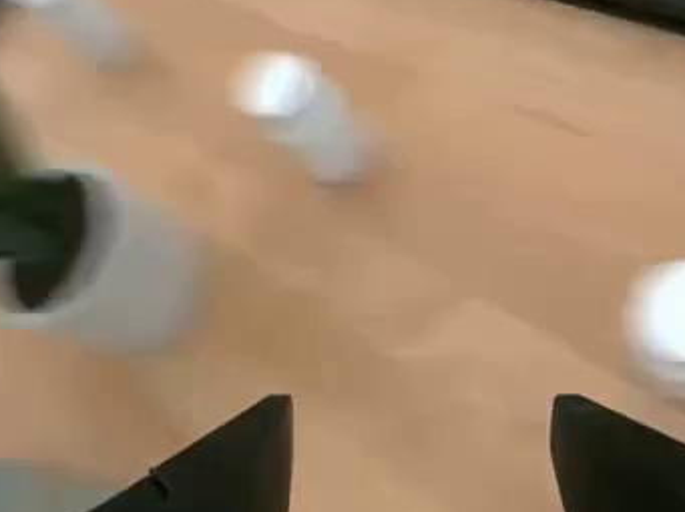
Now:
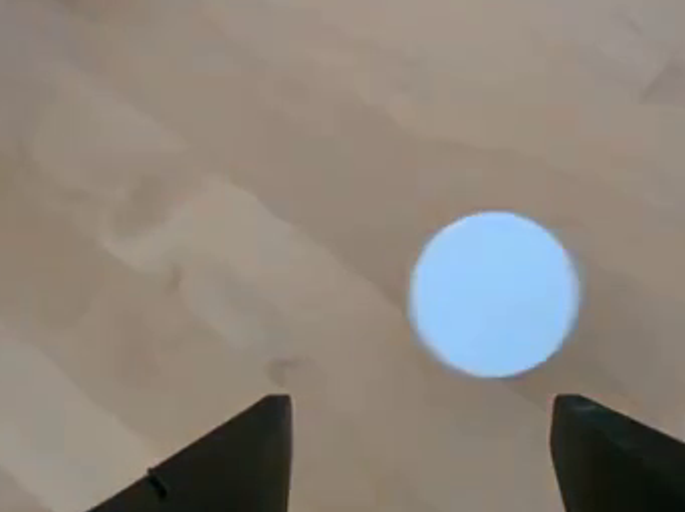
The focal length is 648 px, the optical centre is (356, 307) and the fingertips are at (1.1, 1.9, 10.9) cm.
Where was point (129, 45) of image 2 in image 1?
[410, 222]
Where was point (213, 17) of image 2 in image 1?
[468, 199]
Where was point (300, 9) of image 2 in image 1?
[526, 185]
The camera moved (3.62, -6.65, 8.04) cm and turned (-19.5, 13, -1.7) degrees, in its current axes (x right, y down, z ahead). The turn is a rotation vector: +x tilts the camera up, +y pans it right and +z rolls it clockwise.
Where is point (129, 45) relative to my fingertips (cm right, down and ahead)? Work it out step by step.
In image 1: (410, 222)
Lens distortion: small
With the camera's turn undone = (410, 222) rotated by (19.5, -13, 1.7) degrees = (265, -26)
Disparity in x = 265 - 129 = 136 px
Pixels from centre = 265 - 356 = -91 px
Depth = (focal length * move right - pixels from centre * move ahead) / disparity = (648 * 3.62 - (-91) * 8.04) / 136 = (2345.76 - (-731.64)) / 136 = 3077.4 / 136 = 22.6 cm
Right of the camera ~ -8.0 cm
Down from the camera ~ -9.3 cm
Offset = (right, down, depth) - fingertips = (-8.0, -9.3, 22.6) - (1.1, 1.9, 10.9) = (-9.1, -11.2, 11.7) cm
Would the fingertips close on that exact spot? no
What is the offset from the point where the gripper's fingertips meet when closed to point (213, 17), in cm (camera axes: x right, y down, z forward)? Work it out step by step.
In image 1: (468, 199)
Lens distortion: small
With the camera's turn undone = (468, 199) rotated by (19.5, -13, 1.7) degrees = (330, -47)
Disparity in x = 330 - 213 = 117 px
Pixels from centre = 330 - 356 = -26 px
Depth = (focal length * move right - pixels from centre * move ahead) / disparity = (648 * 3.62 - (-26) * 8.04) / 117 = (2345.76 - (-209.04)) / 117 = 2554.8 / 117 = 21.8 cm
Right of the camera = (x - centre x) * depth / focal length = (213 - 356) * 21.8 / 648 = -4.8 cm
Down from the camera = (y - centre y) * depth / focal length = (17 - 307) * 21.8 / 648 = -9.8 cm
Offset = (right, down, depth) - fingertips = (-4.8, -9.8, 21.8) - (1.1, 1.9, 10.9) = (-5.9, -11.7, 10.9) cm
Would the fingertips close on that exact spot? no
